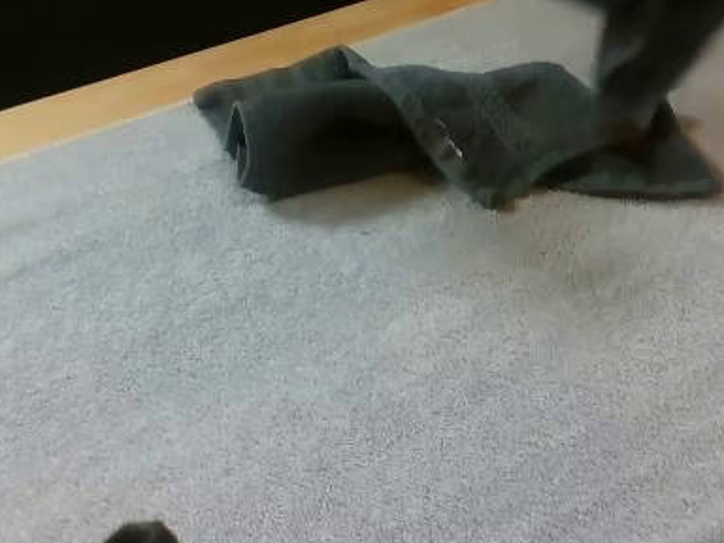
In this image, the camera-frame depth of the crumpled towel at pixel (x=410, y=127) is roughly 59.7 centimeters.
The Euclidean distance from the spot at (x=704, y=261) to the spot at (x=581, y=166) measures 8.3 centimeters.
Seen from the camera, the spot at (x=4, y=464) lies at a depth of 46.2 centimeters.
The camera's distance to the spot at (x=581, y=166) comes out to 61.5 centimeters.
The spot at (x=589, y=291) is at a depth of 55.3 centimeters.
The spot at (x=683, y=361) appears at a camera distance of 52.5 centimeters.
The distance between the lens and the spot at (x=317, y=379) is 49.6 centimeters.
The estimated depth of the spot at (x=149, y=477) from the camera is 45.8 centimeters.
